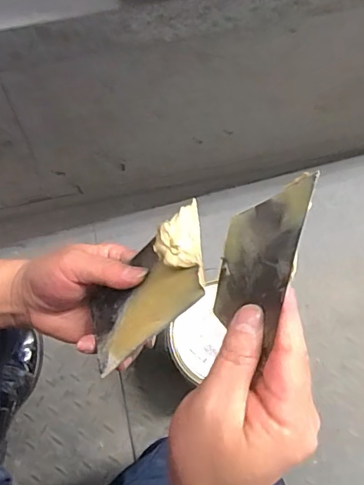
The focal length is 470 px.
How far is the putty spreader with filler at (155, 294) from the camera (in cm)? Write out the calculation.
Edges: (194, 199), (102, 377)
Physical span ≈ 13.8 cm
Span in the image = √((194 − 102)² + (377 − 199)²) = 200 px
Distance = focal length × physical span ÷ span in the image = 470 × 13.8 ÷ 200 = 32.4 cm
